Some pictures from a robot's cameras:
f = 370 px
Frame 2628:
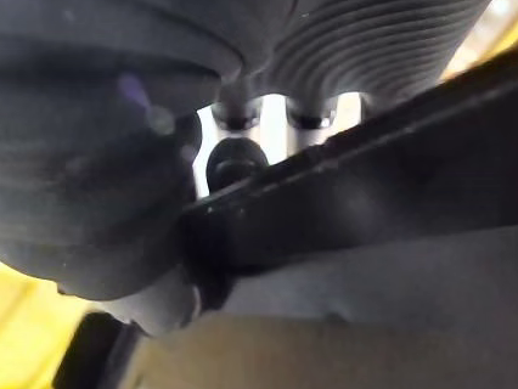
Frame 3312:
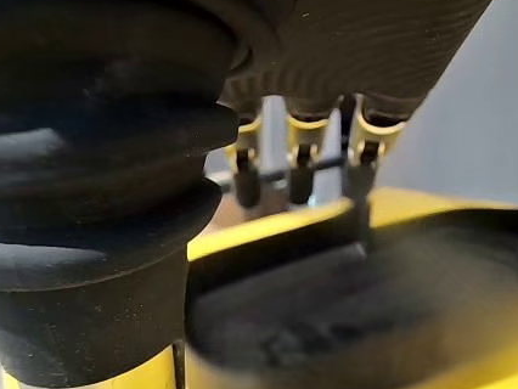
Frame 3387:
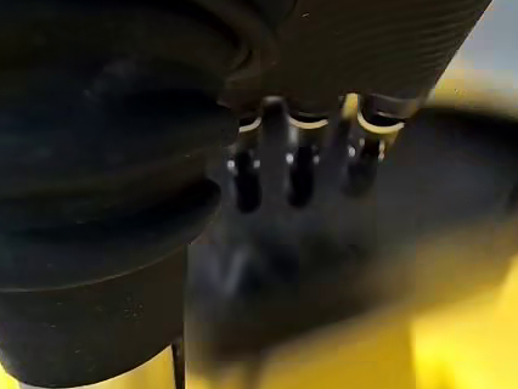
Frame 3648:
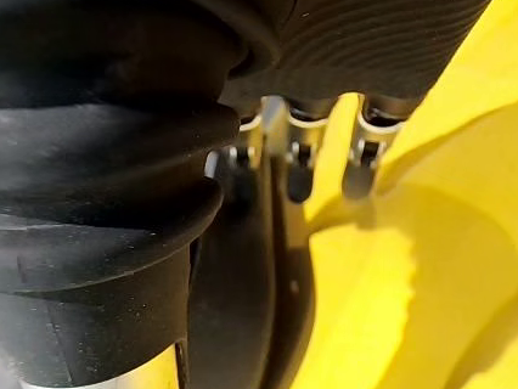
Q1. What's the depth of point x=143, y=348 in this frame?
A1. 6.2 cm

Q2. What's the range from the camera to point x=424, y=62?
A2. 8.2 cm

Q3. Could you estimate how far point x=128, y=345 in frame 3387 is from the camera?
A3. 5.8 cm

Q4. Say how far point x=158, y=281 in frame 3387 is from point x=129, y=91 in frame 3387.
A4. 2.9 cm

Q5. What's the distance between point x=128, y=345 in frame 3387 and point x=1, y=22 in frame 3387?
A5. 4.7 cm

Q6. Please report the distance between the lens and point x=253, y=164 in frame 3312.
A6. 15.2 cm

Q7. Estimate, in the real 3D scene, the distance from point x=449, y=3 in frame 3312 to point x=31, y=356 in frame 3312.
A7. 8.5 cm

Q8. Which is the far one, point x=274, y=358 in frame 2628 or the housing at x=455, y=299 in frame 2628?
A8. point x=274, y=358 in frame 2628

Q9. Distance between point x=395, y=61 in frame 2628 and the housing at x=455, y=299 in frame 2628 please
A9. 5.4 cm

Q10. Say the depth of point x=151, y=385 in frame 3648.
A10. 6.5 cm

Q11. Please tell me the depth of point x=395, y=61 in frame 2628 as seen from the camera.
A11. 8.6 cm

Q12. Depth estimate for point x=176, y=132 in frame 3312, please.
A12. 5.0 cm

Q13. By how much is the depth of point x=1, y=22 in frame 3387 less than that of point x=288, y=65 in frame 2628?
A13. 4.9 cm

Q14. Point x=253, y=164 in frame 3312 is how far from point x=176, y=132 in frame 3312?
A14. 10.2 cm

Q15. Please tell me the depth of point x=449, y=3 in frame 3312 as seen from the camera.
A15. 6.2 cm

